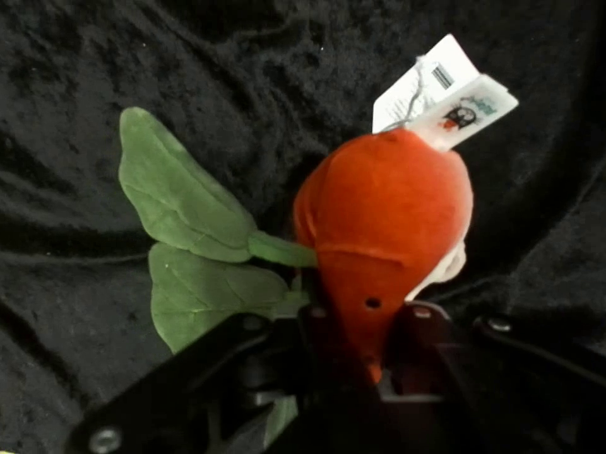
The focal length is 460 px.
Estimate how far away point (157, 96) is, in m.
0.21
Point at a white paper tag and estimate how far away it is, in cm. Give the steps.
Position in the image: (444, 70)
Edges: (405, 73), (429, 106)
Size in the image = √((429 - 405)² + (106 - 73)²) = 41 px
Physical size ≈ 1.8 cm
Depth = focal length · physical size / size in the image = 460 · 1.8 / 41 = 20.2 cm
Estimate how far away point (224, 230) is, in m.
0.18
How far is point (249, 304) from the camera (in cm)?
17.3
